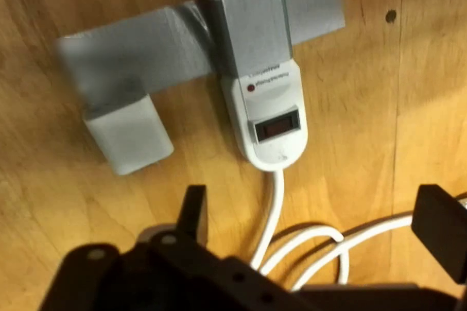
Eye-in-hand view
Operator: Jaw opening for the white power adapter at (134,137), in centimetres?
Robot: Around 4.1cm, I'd say.
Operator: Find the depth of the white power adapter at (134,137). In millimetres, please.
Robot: 233mm or so.
